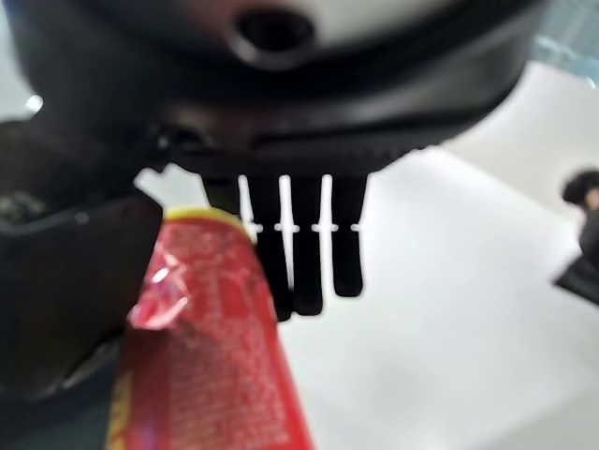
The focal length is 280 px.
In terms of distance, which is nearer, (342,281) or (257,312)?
(257,312)

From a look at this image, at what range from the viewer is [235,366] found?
79mm

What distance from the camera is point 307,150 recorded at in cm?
6.0

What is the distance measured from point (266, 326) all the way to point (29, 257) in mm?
64

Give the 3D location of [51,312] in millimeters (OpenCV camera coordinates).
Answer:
(-60, 19, 68)

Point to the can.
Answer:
[215, 356]

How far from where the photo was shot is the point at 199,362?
0.249ft

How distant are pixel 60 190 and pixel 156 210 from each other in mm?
20

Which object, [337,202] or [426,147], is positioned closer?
[426,147]

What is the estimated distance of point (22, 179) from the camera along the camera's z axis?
0.203 ft

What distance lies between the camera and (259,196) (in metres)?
0.110

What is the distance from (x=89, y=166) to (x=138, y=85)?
25 mm

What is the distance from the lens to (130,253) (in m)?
0.074

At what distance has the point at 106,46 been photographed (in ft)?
0.171

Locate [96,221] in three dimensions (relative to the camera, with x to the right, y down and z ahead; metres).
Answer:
(-0.047, -0.003, 0.066)

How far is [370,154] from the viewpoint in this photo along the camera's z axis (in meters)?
0.067

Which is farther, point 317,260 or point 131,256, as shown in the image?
point 317,260

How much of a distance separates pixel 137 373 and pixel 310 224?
85mm
